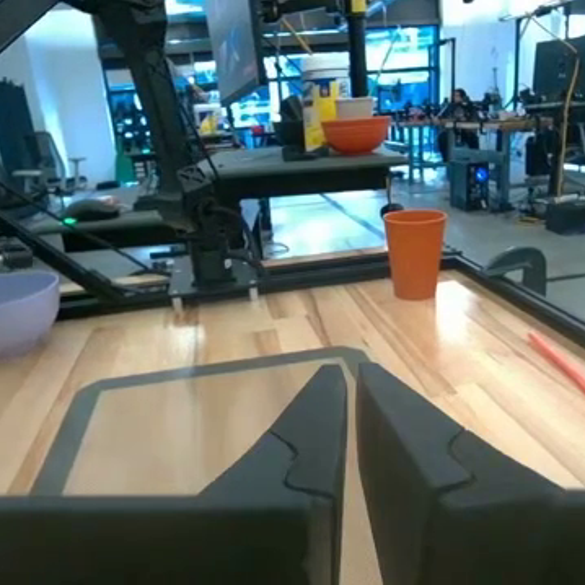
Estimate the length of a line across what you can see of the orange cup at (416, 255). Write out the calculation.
Actual span ≈ 6.5 cm
Endpoints: (390, 255), (440, 255)
Span in pixels = 440 - 390 = 50 px
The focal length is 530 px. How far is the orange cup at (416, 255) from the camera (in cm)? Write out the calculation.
Depth = focal length · actual span / span in pixels = 530 · 6.5 / 50 = 68.9 cm
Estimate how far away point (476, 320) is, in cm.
62.3
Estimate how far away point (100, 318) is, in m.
0.72
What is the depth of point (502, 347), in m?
0.55
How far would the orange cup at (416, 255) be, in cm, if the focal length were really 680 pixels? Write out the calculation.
Depth = focal length · actual span / span in pixels = 680 · 6.5 / 50 = 88.4 cm
